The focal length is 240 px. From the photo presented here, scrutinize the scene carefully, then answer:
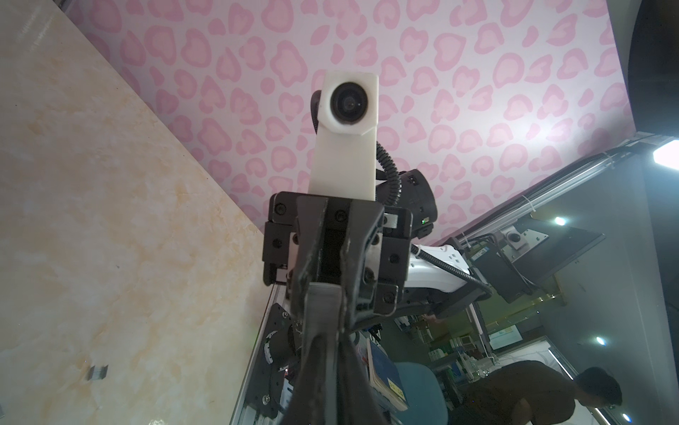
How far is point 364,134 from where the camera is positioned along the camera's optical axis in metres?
0.152

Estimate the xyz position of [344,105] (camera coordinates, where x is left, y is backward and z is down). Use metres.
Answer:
(-0.009, -0.147, -0.062)

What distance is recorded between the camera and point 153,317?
0.341 metres

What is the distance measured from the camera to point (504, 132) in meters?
0.616

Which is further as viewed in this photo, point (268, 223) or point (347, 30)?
point (347, 30)

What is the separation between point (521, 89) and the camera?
22.74 inches

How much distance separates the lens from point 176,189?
0.494 meters

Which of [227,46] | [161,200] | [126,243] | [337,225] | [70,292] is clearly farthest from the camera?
[227,46]

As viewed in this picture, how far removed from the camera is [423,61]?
1.832 ft

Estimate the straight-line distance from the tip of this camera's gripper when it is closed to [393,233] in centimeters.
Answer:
9.8

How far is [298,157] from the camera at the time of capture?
0.657 m

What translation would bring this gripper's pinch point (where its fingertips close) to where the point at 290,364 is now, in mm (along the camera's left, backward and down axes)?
(78, -366, 225)

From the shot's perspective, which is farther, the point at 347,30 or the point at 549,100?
the point at 549,100

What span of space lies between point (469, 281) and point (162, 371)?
0.454 meters

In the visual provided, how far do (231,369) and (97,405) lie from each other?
0.578 ft

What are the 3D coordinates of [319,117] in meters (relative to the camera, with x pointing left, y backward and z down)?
(0.007, -0.150, -0.056)

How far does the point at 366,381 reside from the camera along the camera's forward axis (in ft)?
0.209

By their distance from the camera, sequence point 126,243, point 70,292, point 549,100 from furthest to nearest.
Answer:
point 549,100 → point 126,243 → point 70,292

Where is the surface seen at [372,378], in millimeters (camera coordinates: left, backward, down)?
(-12, -70, 45)

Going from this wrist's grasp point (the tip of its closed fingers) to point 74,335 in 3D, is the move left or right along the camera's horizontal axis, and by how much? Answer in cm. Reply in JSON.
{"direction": "left", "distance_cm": 28.7}

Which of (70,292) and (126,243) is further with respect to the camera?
(126,243)

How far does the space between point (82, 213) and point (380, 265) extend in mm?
417

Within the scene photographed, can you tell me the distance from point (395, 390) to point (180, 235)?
0.723 meters

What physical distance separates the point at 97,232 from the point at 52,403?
189 millimetres

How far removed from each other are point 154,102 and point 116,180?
303 mm

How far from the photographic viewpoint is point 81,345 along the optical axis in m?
0.267

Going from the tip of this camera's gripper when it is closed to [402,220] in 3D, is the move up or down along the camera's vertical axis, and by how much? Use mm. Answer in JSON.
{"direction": "up", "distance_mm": 45}
